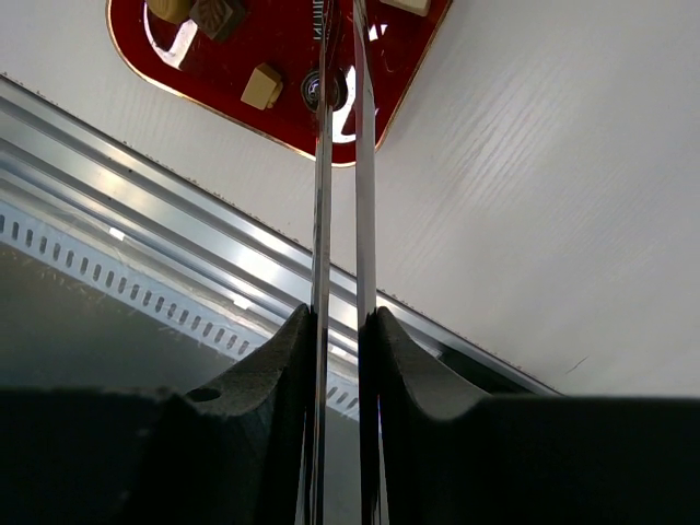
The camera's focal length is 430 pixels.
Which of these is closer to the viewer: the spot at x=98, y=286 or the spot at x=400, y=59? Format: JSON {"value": "spot at x=400, y=59"}
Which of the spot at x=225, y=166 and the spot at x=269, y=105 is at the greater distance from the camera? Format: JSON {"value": "spot at x=225, y=166"}
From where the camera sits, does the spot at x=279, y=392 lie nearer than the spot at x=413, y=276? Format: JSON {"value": true}
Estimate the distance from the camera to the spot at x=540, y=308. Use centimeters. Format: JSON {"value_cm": 31.7}
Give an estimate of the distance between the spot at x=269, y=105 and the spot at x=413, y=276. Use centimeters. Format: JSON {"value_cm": 15.3}
